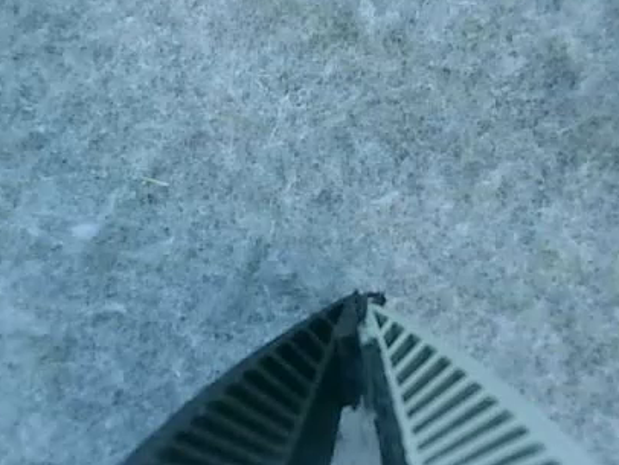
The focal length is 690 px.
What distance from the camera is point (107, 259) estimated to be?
0.481 feet

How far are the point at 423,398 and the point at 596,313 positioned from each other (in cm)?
4.9

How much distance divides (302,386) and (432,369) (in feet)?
0.067

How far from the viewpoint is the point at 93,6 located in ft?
0.498

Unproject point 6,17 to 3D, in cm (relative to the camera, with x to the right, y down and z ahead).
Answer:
(-6.5, -4.7, 15.6)

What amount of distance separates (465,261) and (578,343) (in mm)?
26

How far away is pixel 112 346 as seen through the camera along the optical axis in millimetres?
145

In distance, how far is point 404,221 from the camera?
0.442ft

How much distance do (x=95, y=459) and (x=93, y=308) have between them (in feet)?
0.098

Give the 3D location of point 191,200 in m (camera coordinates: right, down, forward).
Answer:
(-0.024, -0.007, 0.144)

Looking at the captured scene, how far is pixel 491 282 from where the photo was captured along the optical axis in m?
0.131

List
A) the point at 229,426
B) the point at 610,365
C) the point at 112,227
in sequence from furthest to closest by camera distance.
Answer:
the point at 112,227
the point at 610,365
the point at 229,426

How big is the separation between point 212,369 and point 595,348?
0.074m

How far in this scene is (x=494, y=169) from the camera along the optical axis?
132 millimetres

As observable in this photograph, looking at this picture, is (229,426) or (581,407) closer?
(229,426)

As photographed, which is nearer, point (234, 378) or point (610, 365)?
point (234, 378)

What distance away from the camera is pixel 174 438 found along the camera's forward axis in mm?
92

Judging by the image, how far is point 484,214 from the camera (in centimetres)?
13.2

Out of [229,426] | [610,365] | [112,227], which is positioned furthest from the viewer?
[112,227]

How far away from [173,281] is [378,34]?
0.065 meters

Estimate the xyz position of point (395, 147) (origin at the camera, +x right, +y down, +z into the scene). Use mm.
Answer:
(17, -17, 136)

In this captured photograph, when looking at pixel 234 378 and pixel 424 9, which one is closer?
pixel 234 378

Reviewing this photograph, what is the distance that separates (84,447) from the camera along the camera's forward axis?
14.5 centimetres
